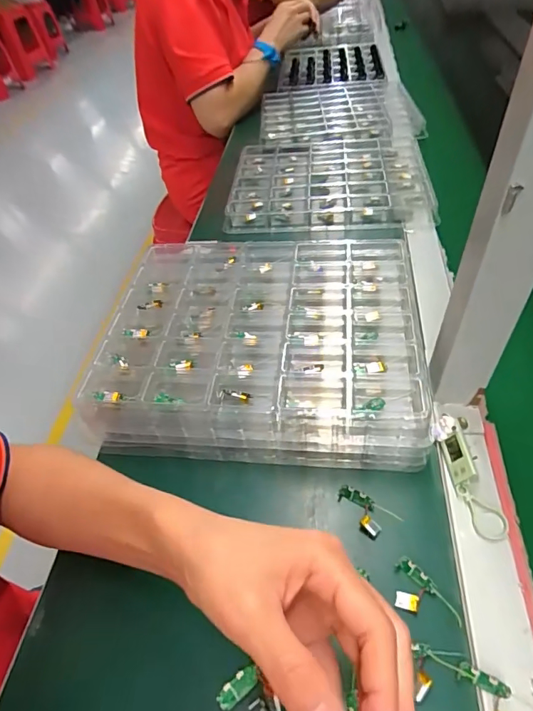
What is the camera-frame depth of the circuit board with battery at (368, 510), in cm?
35.1
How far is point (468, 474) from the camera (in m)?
0.353
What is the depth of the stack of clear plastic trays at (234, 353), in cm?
45.6
